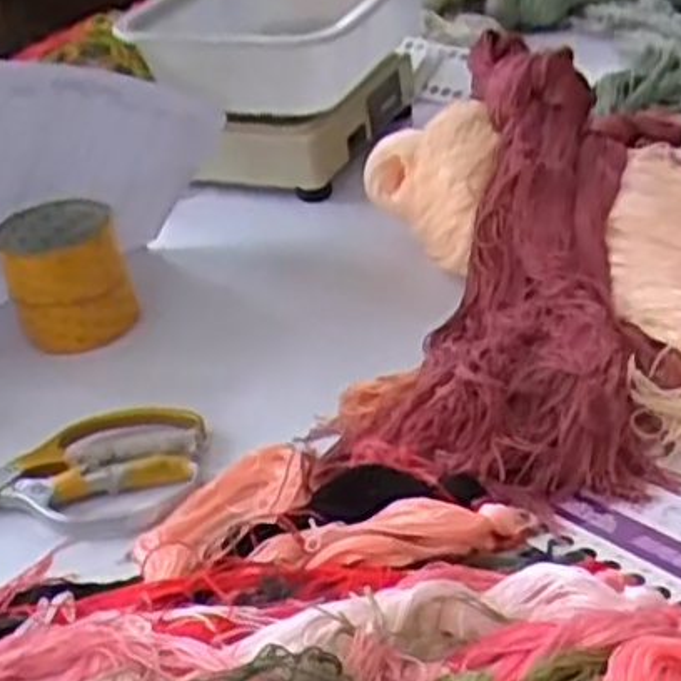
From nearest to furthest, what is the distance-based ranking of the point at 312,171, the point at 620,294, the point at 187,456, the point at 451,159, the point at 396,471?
the point at 396,471 < the point at 187,456 < the point at 620,294 < the point at 451,159 < the point at 312,171

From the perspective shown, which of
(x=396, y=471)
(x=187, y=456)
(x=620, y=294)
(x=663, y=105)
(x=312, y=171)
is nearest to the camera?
(x=396, y=471)

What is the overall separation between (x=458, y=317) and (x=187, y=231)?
0.931ft

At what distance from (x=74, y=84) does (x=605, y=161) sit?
37.4cm

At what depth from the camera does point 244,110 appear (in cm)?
90.7

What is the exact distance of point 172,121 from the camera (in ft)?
2.51

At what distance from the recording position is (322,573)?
0.47 m

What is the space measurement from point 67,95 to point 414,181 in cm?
25.1

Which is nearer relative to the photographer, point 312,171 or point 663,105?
point 312,171

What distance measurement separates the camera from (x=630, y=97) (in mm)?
1033

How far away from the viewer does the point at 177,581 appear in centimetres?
47.7

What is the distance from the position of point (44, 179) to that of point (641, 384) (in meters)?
0.47

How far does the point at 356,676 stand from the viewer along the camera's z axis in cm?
40.0

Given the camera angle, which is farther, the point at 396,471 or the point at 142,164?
the point at 142,164

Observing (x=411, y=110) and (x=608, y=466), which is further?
(x=411, y=110)

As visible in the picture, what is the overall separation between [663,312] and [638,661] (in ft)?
0.93

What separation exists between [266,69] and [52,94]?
0.21 meters

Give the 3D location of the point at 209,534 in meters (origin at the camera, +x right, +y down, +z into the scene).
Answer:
(-0.068, 0.102, 0.536)

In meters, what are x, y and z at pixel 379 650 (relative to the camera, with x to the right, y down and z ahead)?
(0.016, 0.125, 0.408)

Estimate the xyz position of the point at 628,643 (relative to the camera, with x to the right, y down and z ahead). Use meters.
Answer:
(0.118, 0.124, 0.411)

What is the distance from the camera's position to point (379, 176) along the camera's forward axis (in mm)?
778

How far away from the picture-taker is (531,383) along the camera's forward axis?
0.56 m

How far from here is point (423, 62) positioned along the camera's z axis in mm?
1193
